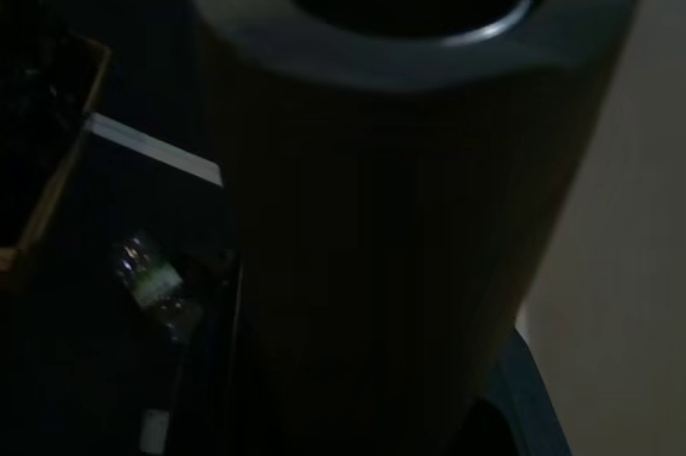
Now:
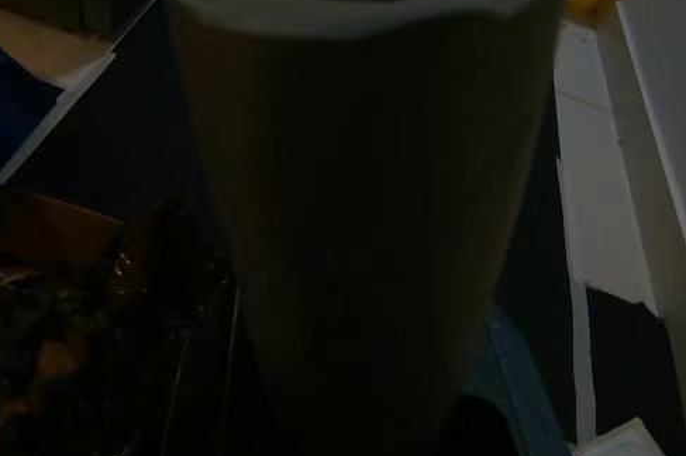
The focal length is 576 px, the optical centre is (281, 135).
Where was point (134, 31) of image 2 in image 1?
out of view
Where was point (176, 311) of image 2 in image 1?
[21, 58]
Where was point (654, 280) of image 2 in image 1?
hidden
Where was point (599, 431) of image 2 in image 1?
hidden
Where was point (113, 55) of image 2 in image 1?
out of view
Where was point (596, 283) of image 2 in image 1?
hidden
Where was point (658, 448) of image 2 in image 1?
hidden
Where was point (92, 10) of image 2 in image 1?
out of view
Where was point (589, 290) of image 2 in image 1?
hidden
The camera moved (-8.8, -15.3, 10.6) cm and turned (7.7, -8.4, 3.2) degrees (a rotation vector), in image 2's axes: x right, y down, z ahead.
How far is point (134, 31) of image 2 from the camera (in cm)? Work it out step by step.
Same point in image 1: out of view, so can't triangulate
Estimated depth ~ 114.9 cm
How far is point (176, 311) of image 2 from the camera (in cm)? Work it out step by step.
Same point in image 1: (21, 58)
Lens distortion: small
Without the rotation = (21, 58) rotated by (-7.7, 8.4, -3.2) degrees = (117, 149)
Shift in y = 149 - 311 = -162 px
Pixels from centre = 149 - 135 = 14 px
Depth = (focal length * move down - pixels from centre * move ahead) / shift = (576 * (-15.3) - 14 * 10.6) / (-162) = (-8812.8 - 148.4) / (-162) = -8961.2 / (-162) = 55.3 cm
